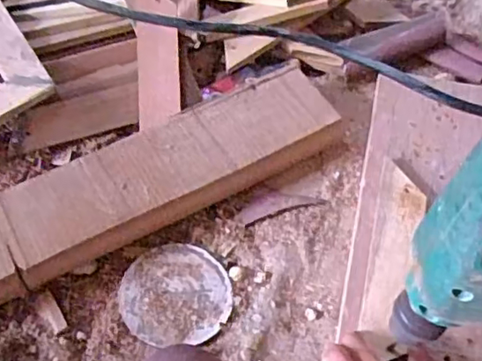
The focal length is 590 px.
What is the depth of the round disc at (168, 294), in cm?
44.9
